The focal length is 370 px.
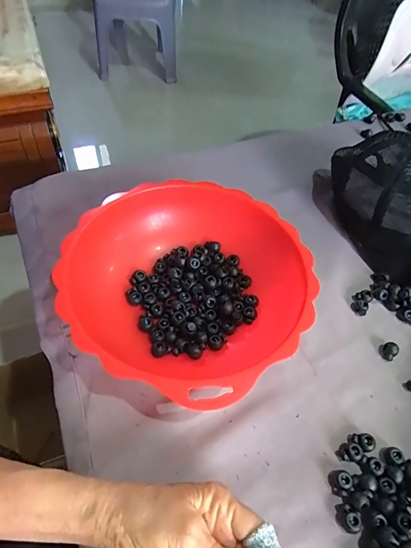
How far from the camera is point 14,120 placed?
0.89m

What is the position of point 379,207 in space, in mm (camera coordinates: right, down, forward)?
(210, -81, 446)

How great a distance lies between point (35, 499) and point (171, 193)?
1.029 feet

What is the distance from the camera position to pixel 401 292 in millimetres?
421

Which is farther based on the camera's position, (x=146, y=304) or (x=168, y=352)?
(x=146, y=304)

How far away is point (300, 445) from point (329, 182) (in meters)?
0.38

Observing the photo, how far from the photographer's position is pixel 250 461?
323 millimetres

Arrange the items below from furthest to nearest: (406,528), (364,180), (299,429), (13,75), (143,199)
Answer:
(13,75) → (364,180) → (143,199) → (299,429) → (406,528)

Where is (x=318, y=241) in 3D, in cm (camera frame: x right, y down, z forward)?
(15.1, -4.3, 49.2)

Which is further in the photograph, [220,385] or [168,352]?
[168,352]

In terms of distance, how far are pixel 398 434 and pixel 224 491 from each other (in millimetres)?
185

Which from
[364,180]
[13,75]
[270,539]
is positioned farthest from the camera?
[13,75]

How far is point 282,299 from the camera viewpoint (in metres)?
0.38

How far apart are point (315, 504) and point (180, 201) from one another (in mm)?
326

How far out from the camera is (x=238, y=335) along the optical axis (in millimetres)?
391

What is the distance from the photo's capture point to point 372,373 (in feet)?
1.26

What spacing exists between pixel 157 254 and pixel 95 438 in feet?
0.66

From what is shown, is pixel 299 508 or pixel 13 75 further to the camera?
pixel 13 75

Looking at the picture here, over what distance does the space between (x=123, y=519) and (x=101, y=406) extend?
11.0 cm

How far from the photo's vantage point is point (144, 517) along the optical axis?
0.798 ft

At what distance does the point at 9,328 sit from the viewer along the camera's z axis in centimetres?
145.0

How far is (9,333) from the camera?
1458mm

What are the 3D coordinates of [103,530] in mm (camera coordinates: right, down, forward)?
(-70, 176, 253)
